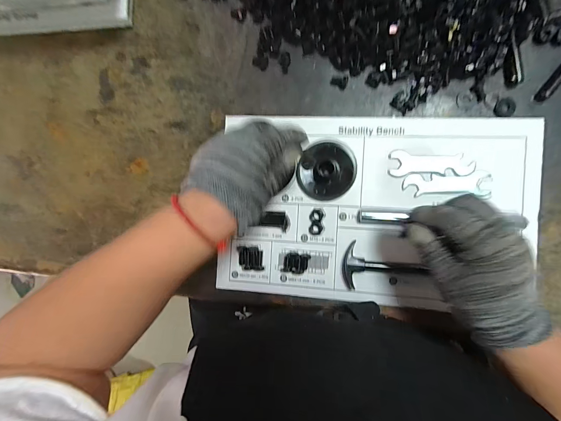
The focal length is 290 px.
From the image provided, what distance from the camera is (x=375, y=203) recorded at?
0.355m

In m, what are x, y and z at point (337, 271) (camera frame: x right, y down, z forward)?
(0.072, 0.076, 0.361)

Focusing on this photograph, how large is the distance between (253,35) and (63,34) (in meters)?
0.300

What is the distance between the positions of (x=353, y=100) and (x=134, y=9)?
33.1 cm

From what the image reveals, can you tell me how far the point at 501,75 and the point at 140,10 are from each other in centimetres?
47.0

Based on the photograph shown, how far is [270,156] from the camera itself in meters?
0.249

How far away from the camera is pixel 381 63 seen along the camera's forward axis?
0.343 metres

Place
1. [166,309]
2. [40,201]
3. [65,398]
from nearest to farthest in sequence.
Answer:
[65,398]
[40,201]
[166,309]

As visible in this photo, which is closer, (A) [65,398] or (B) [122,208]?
(A) [65,398]

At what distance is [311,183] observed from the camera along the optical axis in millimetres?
363

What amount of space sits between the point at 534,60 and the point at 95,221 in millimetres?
589

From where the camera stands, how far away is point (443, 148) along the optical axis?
13.62 inches

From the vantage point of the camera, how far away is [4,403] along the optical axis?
0.186 metres

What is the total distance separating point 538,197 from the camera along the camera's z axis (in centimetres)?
32.2

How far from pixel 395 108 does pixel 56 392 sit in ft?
1.375

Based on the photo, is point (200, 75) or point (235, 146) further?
point (200, 75)

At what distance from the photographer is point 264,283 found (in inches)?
14.74

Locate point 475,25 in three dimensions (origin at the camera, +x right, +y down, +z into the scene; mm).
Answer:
(208, -197, 309)

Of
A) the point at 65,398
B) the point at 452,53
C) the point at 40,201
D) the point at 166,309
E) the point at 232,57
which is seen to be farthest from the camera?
the point at 166,309

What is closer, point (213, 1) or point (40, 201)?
point (213, 1)

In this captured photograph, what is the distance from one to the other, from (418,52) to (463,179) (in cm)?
15.5

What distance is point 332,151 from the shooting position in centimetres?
36.0

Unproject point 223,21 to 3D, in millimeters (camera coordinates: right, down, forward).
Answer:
(-77, -254, 389)
